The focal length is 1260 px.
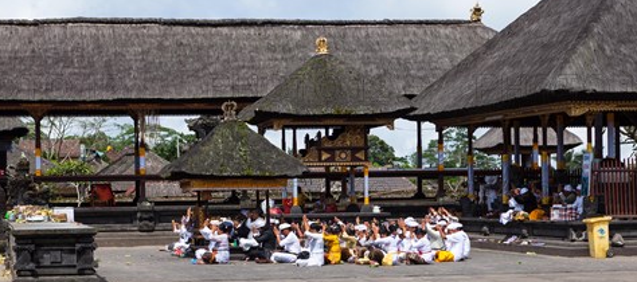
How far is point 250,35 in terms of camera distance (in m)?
38.5

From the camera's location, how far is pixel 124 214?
33334 mm

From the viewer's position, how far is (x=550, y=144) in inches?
1868

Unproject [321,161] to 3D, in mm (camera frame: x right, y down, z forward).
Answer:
(82, 506, 30627)

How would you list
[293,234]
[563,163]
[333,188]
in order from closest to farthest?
[293,234]
[563,163]
[333,188]

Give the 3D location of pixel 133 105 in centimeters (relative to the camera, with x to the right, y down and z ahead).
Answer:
(-510, -98, 3487)

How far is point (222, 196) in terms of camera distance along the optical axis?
53.2 meters

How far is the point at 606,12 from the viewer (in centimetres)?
2734

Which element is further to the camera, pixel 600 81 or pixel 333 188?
pixel 333 188

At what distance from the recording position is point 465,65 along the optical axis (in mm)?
35565

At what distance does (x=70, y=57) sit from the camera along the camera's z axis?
118ft

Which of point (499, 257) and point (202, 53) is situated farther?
point (202, 53)

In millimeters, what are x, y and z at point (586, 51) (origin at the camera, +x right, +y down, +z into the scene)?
(5605, -1869, 26259)

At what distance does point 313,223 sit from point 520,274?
26.1ft

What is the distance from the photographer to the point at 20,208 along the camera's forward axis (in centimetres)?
2426

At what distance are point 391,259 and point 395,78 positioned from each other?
49.3ft

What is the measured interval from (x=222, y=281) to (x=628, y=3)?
12872 millimetres

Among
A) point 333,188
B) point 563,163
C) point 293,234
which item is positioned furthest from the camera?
point 333,188

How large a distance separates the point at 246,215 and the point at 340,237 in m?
2.36

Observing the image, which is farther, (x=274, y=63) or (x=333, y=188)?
(x=333, y=188)

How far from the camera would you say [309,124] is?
30977mm

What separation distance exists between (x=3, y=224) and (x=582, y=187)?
1176 cm

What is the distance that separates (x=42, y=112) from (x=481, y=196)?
12213mm
